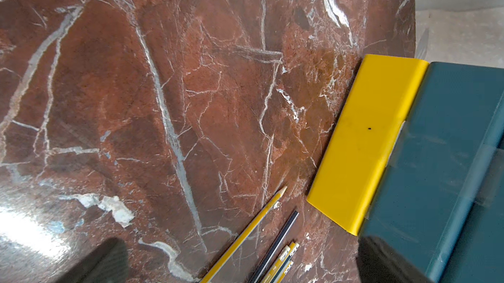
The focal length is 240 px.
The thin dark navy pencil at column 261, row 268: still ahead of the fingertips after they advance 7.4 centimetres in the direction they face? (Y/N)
Y
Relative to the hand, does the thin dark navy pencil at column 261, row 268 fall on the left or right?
Right
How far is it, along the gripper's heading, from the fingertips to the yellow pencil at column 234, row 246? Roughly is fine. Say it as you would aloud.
Eleven centimetres
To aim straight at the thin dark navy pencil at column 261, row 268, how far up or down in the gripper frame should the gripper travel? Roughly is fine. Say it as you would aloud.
Down twenty-two centimetres
